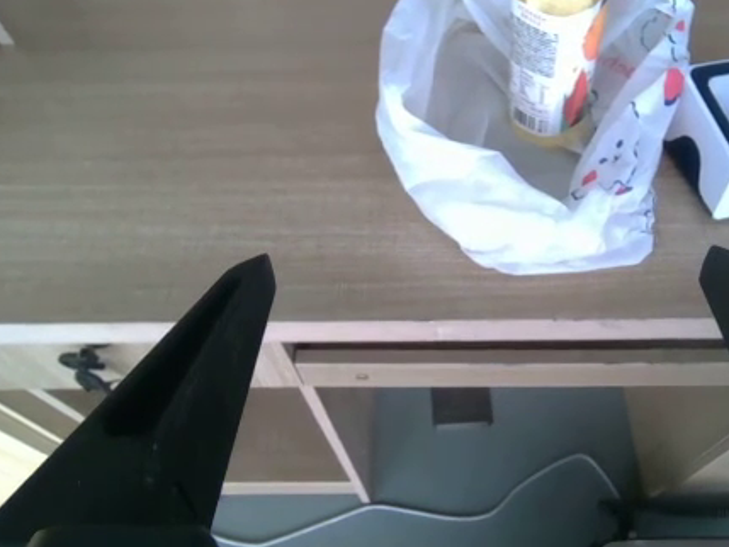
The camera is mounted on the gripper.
Query: Find which of pixel [243, 211] and pixel [582, 323] lies farther from the camera.
Result: pixel [243, 211]
Query: What depth would a depth sensor at the camera report for pixel [12, 294]?
Result: 417 mm
Query: Which lies at a shorter distance from the camera: the shopping bag seen at [476, 208] or pixel [14, 51]?
Result: the shopping bag seen at [476, 208]
Query: Pixel [510, 381] is less than 200 mm from camera, true? (Y/N)
Result: N
Query: Determine the distance from pixel [243, 211] to the shopping bag seen at [476, 208].
Result: 186 mm
Query: Where along the depth axis is pixel [721, 372], counting from the camera?
Result: 426 mm
Query: What's the distance to pixel [118, 162] from the camera position?
Result: 487 mm
